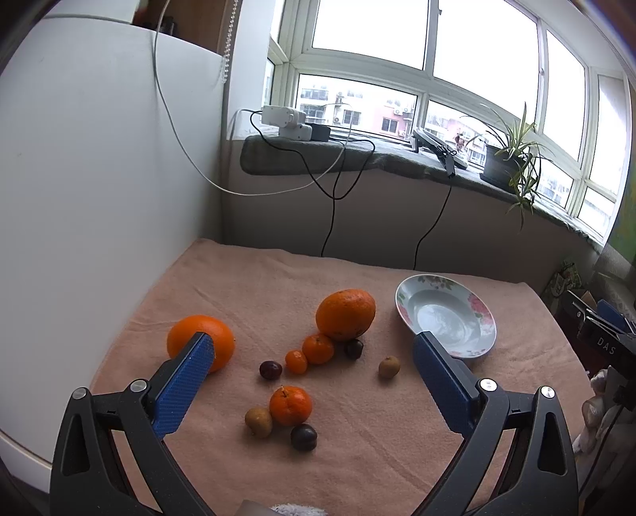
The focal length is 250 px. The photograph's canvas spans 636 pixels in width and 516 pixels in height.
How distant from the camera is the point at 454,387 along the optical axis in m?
0.067

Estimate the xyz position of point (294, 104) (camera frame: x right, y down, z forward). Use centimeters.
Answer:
(-9.6, -82.4, 106.1)

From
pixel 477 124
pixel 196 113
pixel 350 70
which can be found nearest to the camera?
pixel 196 113

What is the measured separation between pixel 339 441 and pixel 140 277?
32.9 centimetres

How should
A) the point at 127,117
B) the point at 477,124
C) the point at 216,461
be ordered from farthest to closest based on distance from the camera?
1. the point at 477,124
2. the point at 127,117
3. the point at 216,461

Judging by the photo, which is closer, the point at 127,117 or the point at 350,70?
the point at 127,117

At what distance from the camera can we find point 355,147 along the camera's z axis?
0.495 meters

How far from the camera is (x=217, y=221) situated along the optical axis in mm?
563

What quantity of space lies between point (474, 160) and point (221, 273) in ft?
4.659

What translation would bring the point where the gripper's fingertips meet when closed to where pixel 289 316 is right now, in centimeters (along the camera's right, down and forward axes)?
(-3.3, 3.8, 20.3)

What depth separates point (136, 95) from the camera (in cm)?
18.4

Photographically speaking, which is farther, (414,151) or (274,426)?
(414,151)

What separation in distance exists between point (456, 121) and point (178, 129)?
1.389 metres

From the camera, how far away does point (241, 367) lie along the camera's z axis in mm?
253

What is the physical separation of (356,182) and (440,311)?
0.321 meters

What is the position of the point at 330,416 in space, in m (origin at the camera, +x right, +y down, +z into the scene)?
(0.018, 0.156, 0.215)

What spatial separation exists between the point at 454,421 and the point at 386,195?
0.522m

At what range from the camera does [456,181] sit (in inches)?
19.40

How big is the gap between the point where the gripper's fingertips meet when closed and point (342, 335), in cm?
15.8

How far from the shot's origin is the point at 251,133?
0.509 m

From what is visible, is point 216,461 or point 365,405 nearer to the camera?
point 216,461

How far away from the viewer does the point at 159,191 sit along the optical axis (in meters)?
0.304

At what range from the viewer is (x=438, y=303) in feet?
1.233

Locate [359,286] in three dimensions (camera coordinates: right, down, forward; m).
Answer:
(0.076, 0.038, 0.403)

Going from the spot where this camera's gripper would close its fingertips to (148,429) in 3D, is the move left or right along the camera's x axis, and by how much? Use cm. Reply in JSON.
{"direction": "left", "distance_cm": 4.6}

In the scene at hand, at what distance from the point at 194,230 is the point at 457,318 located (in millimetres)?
515

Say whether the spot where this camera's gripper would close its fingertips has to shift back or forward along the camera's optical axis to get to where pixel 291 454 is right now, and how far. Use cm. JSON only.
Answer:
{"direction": "forward", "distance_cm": 4.6}
